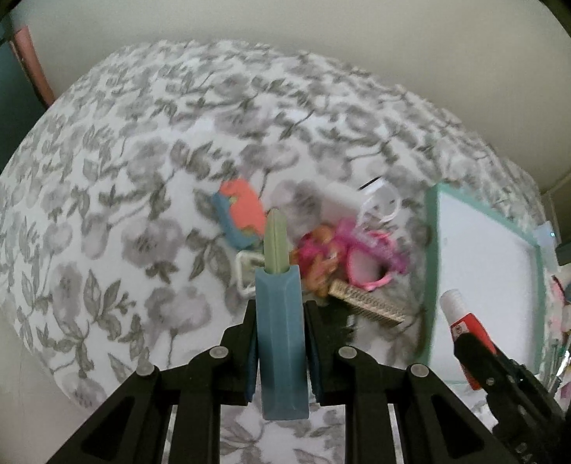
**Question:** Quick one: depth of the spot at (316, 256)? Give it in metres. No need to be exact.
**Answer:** 0.17 metres

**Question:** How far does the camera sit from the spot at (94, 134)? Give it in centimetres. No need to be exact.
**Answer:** 28 centimetres

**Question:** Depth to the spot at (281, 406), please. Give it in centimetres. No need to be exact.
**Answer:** 8 centimetres

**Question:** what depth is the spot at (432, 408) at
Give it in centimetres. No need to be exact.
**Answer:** 5 centimetres

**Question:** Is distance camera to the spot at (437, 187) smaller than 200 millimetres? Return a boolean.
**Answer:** False

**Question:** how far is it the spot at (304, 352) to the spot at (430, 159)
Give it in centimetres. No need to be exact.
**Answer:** 35 centimetres

